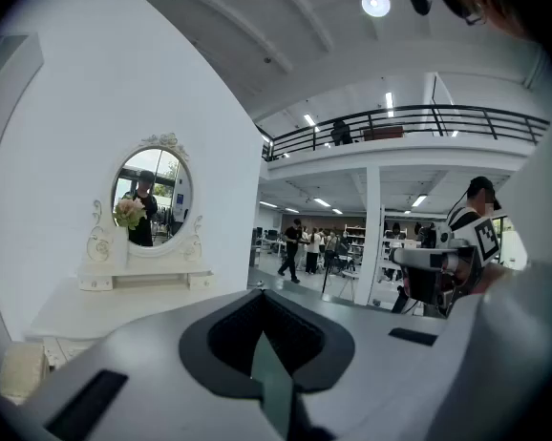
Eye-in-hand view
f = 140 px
Question: How far is the surface at [179, 117] from where the picture was taken? (in feet) Answer in JSON.
Answer: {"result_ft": 2.2}

Question: Depth estimate for the surface at [244, 183], please. (in feet) Answer in JSON.
Answer: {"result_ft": 3.9}

Question: What distance is the surface at [201, 159] from the camera at? (in feet) Answer in JSON.
Answer: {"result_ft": 2.8}

Question: For this image, determine the depth of the surface at [232, 229]. (in feet) Answer in JSON.
Answer: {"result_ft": 3.7}

Question: What's the distance between the surface at [179, 117] and the surface at [201, 159]? (in feet) Answer in JSON.
Answer: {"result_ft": 1.1}

